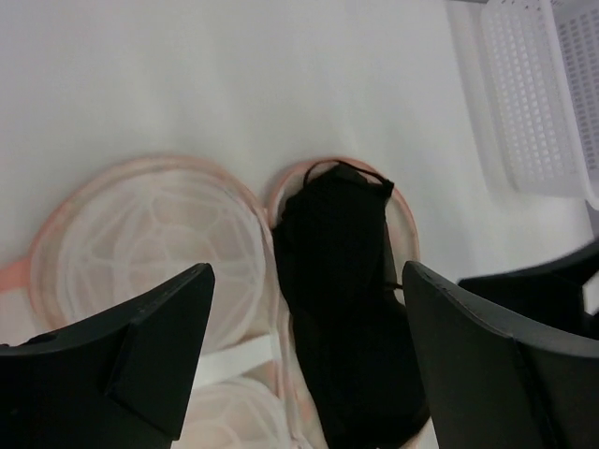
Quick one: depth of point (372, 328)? 36.0 centimetres
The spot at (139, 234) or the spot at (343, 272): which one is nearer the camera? the spot at (139, 234)
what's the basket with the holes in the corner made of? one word Plastic
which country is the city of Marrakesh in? Marrakesh is in Morocco.
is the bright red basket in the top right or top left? The basket is in the top right, but it's white, not red.
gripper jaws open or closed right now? The gripper jaws are open.
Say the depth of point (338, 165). 37.2 centimetres
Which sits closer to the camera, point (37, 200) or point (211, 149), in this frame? point (37, 200)
